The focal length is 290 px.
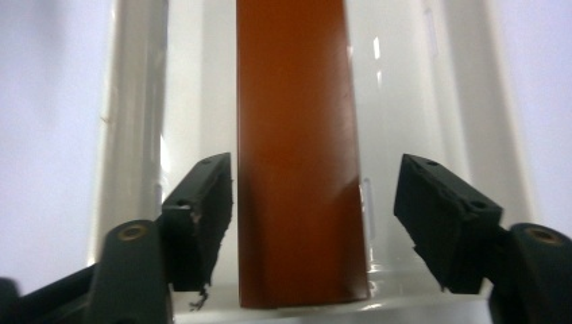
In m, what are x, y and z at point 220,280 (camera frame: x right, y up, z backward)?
(-0.034, -0.062, -0.153)

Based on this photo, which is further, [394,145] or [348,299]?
[394,145]

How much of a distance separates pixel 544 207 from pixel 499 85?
0.095 meters

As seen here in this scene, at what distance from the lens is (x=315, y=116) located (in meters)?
0.120

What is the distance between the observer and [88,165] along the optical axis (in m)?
0.163

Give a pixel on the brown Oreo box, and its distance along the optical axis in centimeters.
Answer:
[297,135], 11.8 centimeters

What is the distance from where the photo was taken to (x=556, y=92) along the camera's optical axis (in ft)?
0.678

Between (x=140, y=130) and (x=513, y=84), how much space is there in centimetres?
24.5

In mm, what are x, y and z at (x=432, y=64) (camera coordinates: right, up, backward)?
(98, 65, -195)

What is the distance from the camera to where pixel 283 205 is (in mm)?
112

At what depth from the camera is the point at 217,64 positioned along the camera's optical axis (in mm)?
179

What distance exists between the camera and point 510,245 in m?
0.063

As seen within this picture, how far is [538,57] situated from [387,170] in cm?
14.9

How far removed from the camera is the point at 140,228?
0.215 ft

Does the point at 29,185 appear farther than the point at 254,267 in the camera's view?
Yes

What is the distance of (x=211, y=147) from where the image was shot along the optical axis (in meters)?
0.169

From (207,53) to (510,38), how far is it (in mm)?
215

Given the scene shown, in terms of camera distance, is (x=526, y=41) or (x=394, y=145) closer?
(x=394, y=145)
